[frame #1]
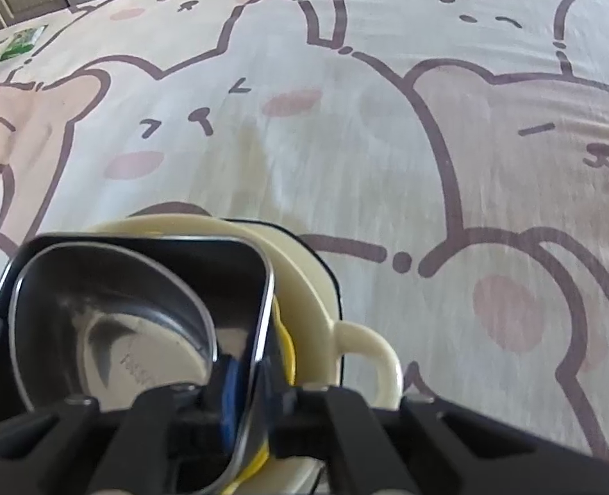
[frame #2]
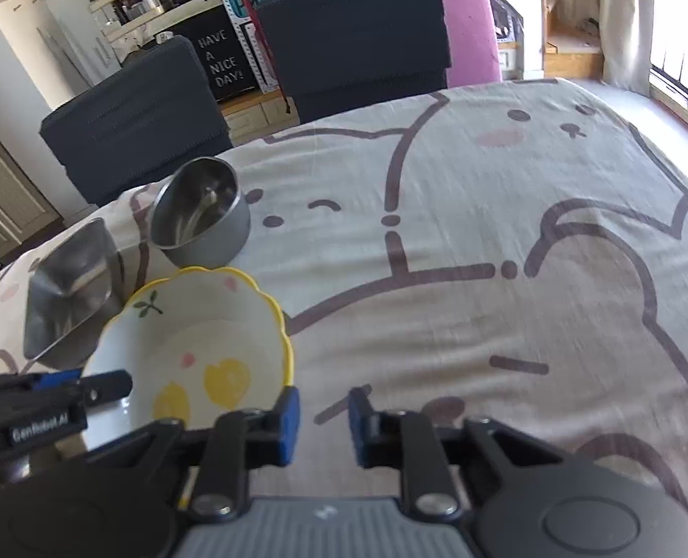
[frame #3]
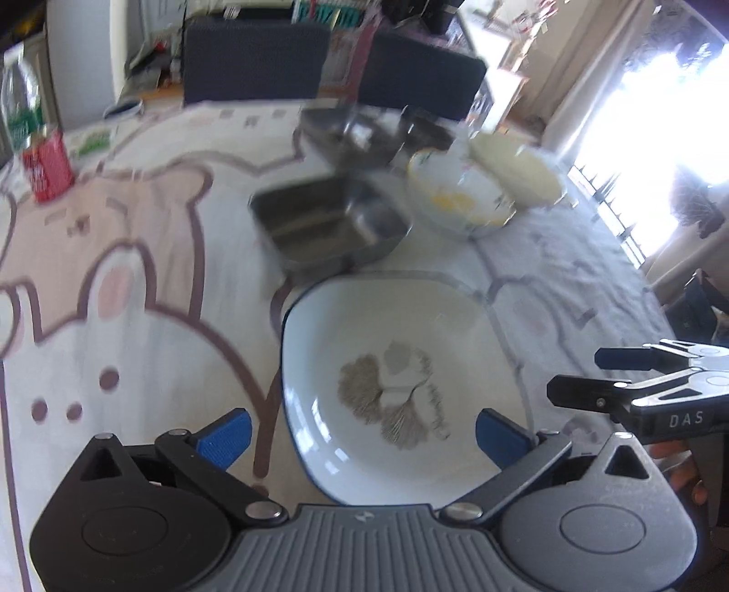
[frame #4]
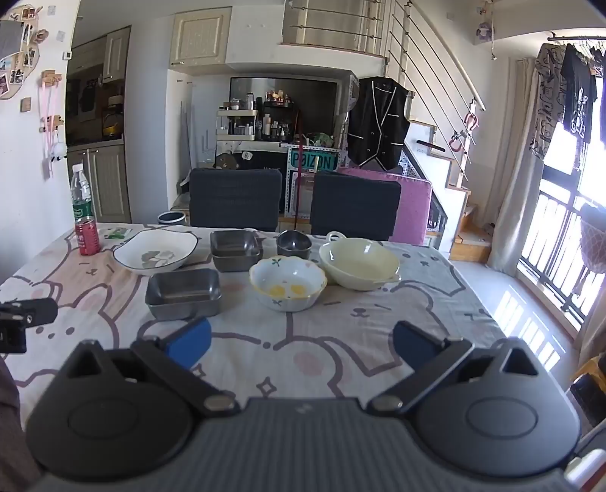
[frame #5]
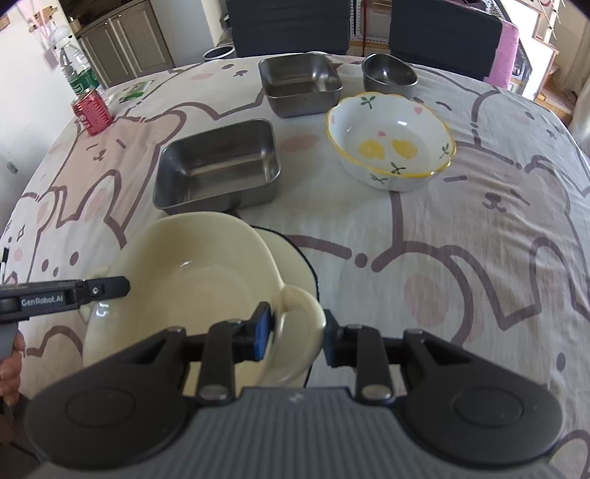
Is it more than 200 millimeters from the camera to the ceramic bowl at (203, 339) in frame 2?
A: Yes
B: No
A
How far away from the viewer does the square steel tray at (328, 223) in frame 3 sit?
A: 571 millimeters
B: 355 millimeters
B
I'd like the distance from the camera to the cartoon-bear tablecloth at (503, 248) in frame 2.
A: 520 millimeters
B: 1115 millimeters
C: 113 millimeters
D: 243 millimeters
D
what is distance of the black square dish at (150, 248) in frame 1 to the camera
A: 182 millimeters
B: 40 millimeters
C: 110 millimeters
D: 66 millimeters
A
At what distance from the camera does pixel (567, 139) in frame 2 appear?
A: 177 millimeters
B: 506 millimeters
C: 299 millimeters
C
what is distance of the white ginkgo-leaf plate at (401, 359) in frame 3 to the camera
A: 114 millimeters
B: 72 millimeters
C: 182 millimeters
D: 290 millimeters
D
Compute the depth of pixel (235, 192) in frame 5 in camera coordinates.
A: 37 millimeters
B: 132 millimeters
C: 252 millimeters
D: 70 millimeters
C
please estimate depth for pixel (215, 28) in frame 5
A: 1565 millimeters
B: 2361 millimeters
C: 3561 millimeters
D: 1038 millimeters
A
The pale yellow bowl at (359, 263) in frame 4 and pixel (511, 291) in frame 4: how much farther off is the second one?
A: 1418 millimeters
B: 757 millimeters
A
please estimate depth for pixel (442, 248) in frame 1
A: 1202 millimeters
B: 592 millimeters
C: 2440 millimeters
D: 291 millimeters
D
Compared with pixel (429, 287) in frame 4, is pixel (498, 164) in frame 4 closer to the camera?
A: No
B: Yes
A
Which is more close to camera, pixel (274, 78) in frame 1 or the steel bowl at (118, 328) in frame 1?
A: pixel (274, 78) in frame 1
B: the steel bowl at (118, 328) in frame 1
B
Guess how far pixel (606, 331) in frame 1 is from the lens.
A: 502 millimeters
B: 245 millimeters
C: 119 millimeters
B
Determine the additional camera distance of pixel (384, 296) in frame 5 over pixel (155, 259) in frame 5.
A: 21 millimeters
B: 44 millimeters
B
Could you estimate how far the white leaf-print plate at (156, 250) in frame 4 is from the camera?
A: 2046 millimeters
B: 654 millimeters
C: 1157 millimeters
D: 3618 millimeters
B
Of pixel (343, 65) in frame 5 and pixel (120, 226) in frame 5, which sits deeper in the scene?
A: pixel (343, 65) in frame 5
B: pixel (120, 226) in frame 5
A
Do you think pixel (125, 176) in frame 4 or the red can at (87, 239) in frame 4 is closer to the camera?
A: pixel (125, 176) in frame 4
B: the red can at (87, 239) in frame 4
B
